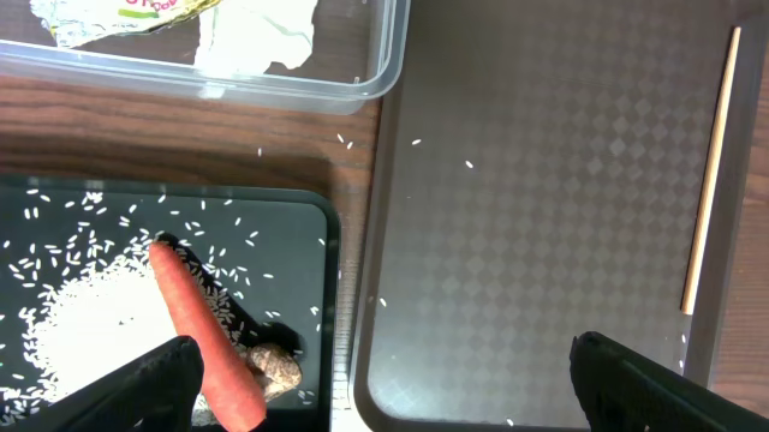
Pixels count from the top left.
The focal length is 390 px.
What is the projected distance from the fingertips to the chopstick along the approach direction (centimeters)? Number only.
23.8
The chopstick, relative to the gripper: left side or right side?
right
